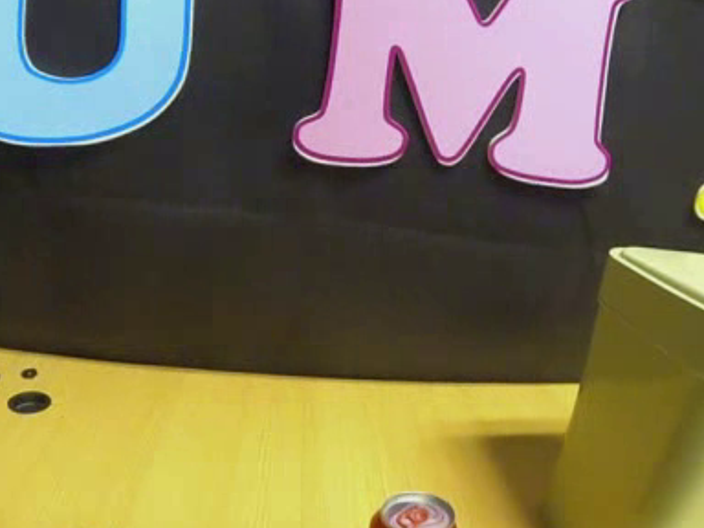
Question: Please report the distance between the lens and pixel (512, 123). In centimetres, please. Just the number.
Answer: 59.6

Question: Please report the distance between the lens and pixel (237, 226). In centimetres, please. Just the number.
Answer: 62.2

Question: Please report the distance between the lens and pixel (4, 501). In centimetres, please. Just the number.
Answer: 42.5

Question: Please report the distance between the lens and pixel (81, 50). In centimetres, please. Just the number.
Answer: 50.4

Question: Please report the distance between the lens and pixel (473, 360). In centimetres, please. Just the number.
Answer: 72.2

